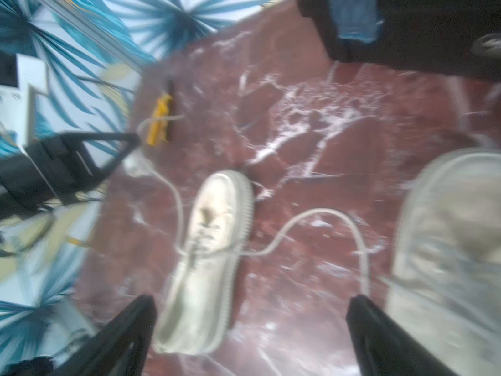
The axial distance from the jaws to the marble at (331,132) is 24 centimetres.
Moving straight along its axis, the tool tip reaches the level of the shoe at (191,325) after 10 centimetres.
Taken left-right from the claw, the shoe at (191,325) is located 8 centimetres to the left.
In the gripper frame, the vertical correction needed to align with the shoe at (191,325) is 18 centimetres down.
